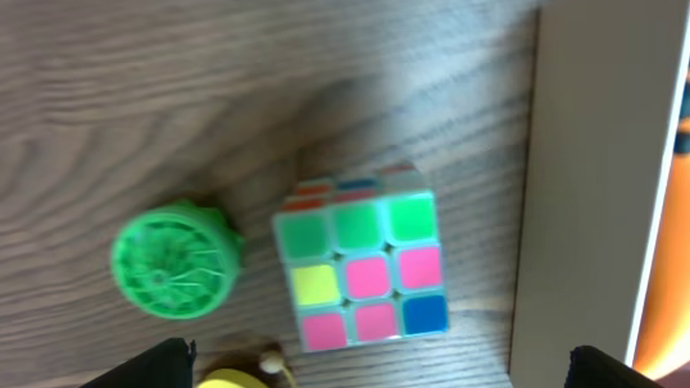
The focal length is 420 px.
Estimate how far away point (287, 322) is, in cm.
21.5
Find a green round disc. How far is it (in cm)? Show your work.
Pixel: (177, 247)
Endpoints: (112, 260), (239, 260)
Apparent size = 239 - 112 = 127 px
Actual size ≈ 5.3 cm
Distance = focal length · actual size / apparent size = 420 · 5.3 / 127 = 17.5 cm
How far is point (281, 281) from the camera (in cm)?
20.9
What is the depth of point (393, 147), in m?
0.193
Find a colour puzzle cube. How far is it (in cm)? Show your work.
Pixel: (353, 224)
Endpoints: (285, 269), (440, 245)
Apparent size = √((440 - 285)² + (269 - 245)²) = 157 px
Actual size ≈ 5.5 cm
Distance = focal length · actual size / apparent size = 420 · 5.5 / 157 = 14.7 cm
